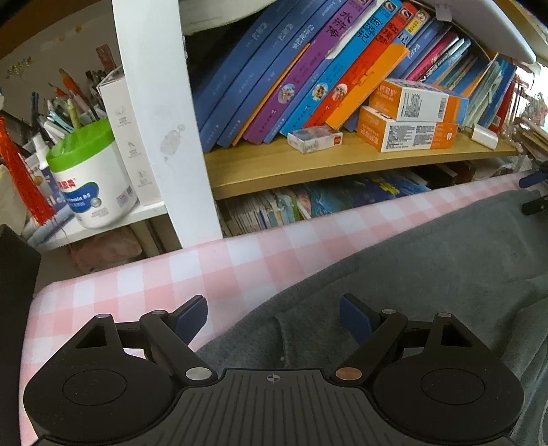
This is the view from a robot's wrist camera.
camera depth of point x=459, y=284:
6.5 inches
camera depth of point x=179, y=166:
6.6 inches
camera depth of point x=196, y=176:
7.0 inches
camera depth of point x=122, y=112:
7.1 inches
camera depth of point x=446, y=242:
8.0 inches
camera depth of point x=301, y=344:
5.5 inches
